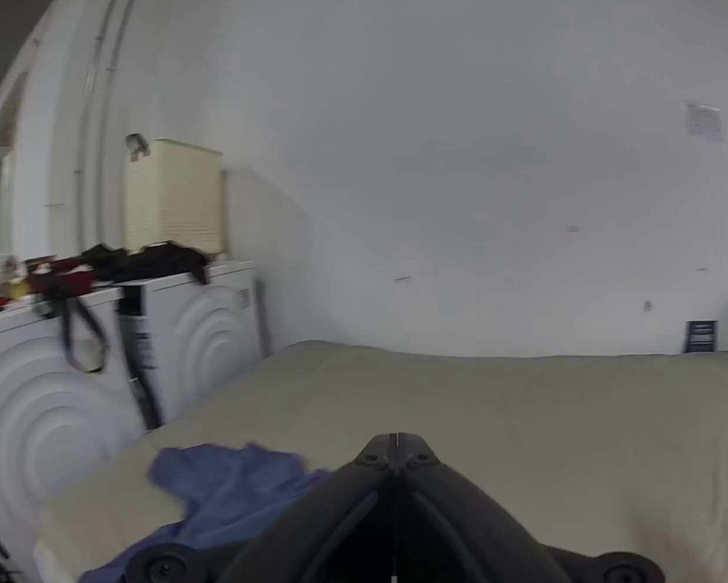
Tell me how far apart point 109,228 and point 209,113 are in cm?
75.0

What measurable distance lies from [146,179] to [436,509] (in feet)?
4.450

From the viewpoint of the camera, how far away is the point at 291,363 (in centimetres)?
111.8

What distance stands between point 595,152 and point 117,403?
169.1 cm

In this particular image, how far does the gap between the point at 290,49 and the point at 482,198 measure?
1.086 m

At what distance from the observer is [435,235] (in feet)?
3.917

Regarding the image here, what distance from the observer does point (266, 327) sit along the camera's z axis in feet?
4.881

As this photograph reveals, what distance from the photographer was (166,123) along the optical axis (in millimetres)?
1485

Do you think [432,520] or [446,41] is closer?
[432,520]

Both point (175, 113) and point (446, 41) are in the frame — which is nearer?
point (446, 41)

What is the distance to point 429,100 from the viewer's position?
43.77 inches

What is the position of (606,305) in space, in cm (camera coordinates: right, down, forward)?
(90.3, 4.9, 102.7)

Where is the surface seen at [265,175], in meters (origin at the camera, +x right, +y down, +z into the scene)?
(-0.433, -0.499, 1.364)

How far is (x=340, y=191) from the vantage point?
1.278 m

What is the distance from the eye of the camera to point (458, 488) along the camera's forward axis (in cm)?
7.3

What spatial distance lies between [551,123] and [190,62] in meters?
1.805

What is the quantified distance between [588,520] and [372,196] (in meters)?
1.184

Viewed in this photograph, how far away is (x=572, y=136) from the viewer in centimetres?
97.3

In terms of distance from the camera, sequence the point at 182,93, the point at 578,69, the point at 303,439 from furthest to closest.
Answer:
the point at 182,93 → the point at 578,69 → the point at 303,439

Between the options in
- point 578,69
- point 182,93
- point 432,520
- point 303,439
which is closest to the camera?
point 432,520

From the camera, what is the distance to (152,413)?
832 mm

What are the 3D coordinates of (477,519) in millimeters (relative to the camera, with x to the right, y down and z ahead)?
(24, 51, 60)
